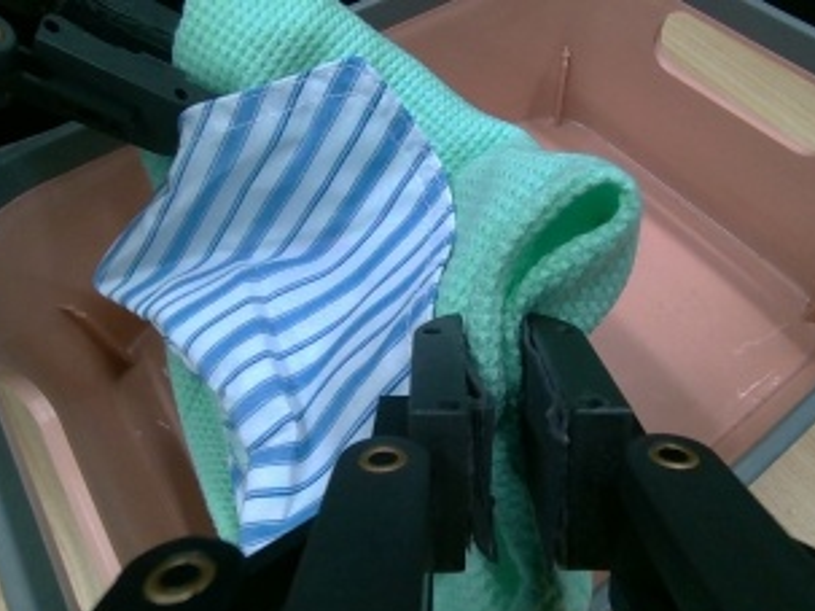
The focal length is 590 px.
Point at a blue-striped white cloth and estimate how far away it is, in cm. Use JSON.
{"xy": [278, 259], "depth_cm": 14.7}
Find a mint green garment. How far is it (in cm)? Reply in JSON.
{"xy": [547, 205], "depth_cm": 9.7}
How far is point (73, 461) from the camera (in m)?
0.176
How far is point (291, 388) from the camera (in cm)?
11.8
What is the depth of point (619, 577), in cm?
7.1
